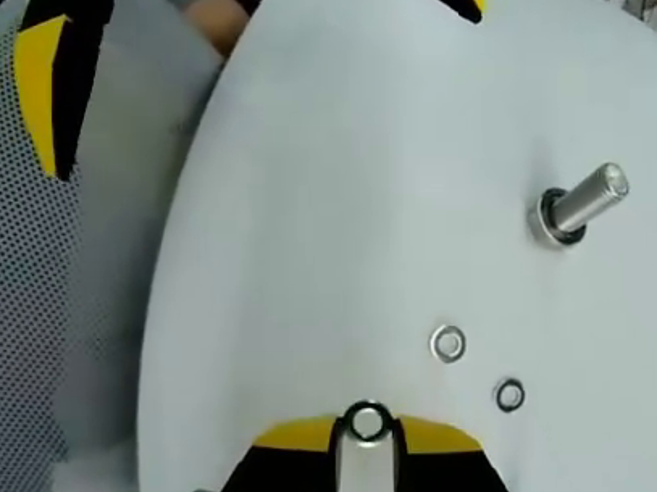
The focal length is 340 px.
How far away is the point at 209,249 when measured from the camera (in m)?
0.187

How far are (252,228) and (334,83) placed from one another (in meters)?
0.116

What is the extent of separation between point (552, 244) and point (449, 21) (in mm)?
209

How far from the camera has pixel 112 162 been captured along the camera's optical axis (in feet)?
0.558

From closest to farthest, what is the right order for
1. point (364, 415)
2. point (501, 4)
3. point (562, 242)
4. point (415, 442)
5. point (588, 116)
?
1. point (415, 442)
2. point (364, 415)
3. point (562, 242)
4. point (588, 116)
5. point (501, 4)

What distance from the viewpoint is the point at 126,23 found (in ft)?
0.490

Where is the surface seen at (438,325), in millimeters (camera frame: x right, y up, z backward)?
(56, -40, -166)

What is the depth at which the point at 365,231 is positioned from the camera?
0.183 meters

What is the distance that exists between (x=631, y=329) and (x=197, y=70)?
35.4 centimetres

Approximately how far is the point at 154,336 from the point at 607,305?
0.277 m

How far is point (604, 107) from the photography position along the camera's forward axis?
0.206 meters

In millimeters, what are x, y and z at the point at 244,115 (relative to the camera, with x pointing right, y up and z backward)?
(-57, 88, -214)

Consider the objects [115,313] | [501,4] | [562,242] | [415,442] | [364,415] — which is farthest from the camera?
[501,4]

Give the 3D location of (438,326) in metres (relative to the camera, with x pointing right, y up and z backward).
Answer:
(0.056, -0.041, -0.166)

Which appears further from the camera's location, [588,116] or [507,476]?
[588,116]

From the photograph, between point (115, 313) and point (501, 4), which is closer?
point (115, 313)

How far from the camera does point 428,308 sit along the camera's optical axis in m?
0.169

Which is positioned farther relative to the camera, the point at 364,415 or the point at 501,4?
the point at 501,4

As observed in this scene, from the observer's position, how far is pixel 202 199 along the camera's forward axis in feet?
0.647

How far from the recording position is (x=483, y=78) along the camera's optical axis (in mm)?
214

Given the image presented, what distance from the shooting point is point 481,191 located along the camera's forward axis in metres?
0.187

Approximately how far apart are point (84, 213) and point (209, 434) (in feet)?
0.460

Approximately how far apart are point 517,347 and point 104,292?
0.240 metres
